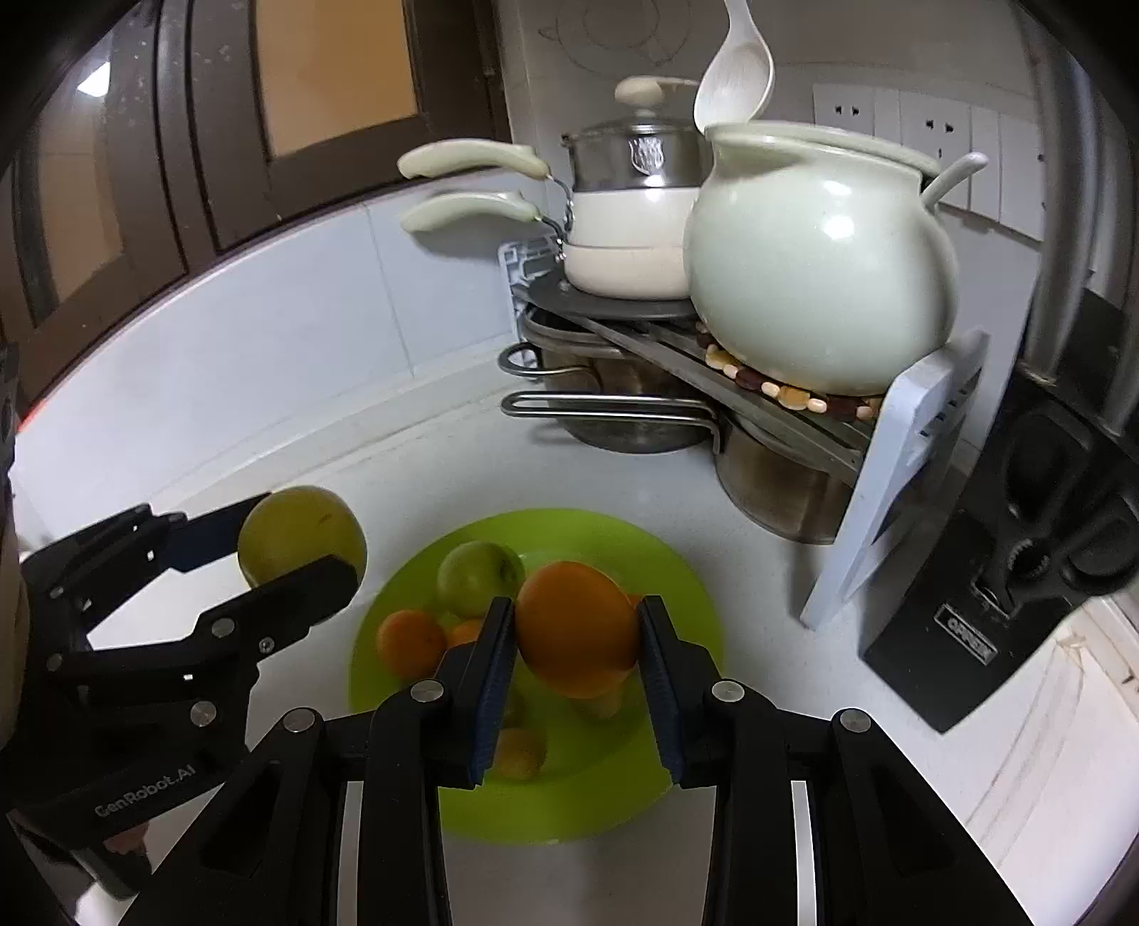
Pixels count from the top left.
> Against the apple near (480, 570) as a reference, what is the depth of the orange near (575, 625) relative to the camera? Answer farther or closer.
Closer.
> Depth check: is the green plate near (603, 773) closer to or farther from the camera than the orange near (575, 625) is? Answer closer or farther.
Farther.
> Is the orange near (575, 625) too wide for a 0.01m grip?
Yep.
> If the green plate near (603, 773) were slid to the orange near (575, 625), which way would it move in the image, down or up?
Up.
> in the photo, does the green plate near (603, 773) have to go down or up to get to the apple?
Up.
